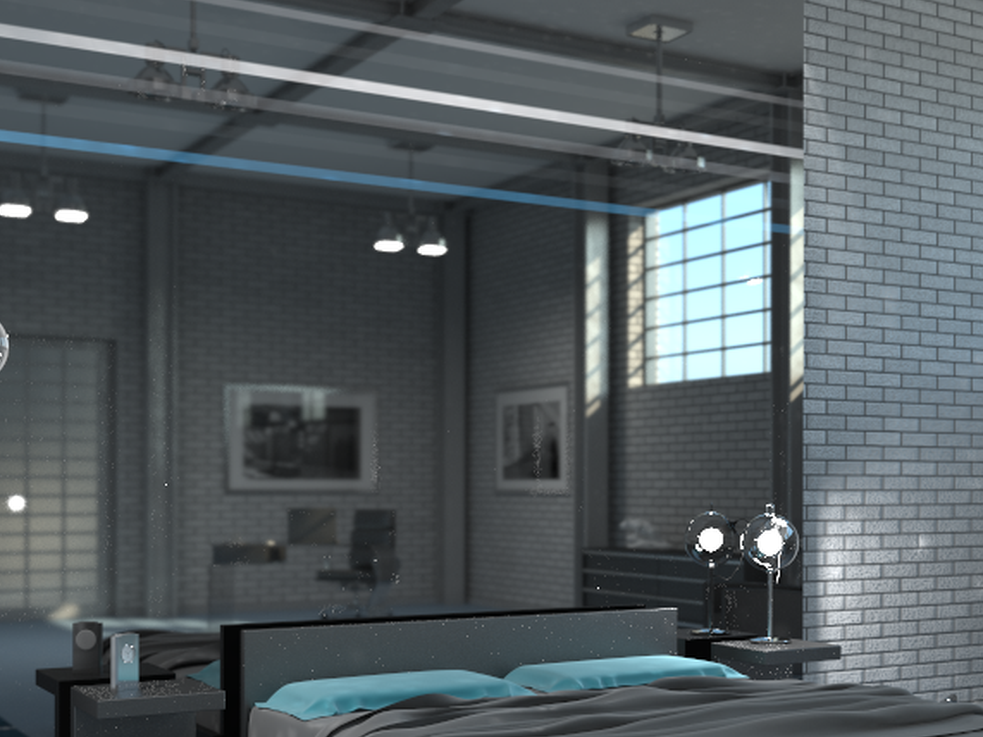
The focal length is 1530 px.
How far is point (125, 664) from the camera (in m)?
5.041
